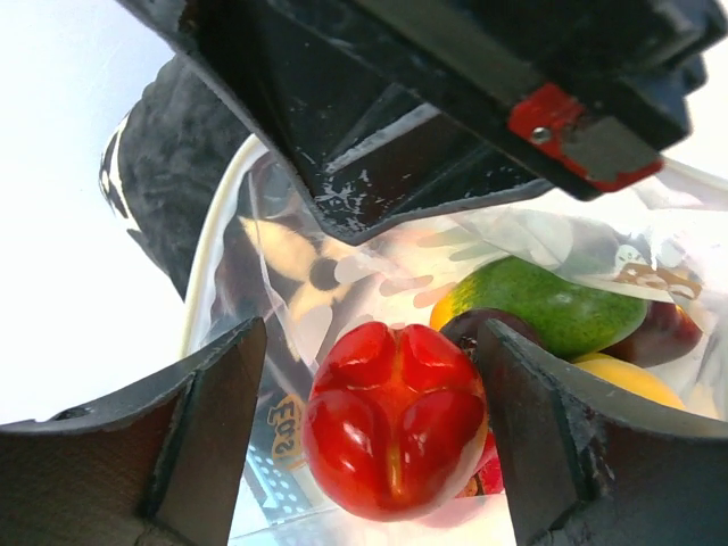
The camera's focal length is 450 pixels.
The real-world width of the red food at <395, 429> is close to 5.4 cm.
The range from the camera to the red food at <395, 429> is 12.7 cm.
